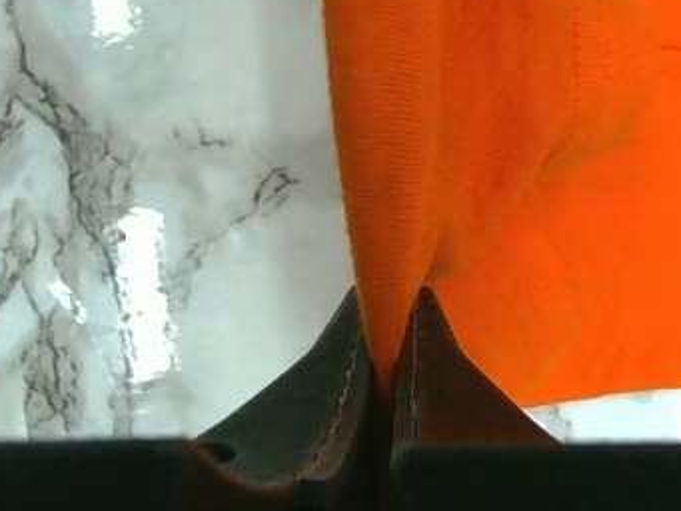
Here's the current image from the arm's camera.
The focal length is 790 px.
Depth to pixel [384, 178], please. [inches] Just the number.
4.4
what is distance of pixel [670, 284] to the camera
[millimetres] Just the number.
207
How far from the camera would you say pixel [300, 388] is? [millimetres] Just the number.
98
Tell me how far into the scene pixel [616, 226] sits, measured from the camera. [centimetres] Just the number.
20.3
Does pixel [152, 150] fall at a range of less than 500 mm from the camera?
Yes.
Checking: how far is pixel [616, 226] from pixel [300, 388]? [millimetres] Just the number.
132
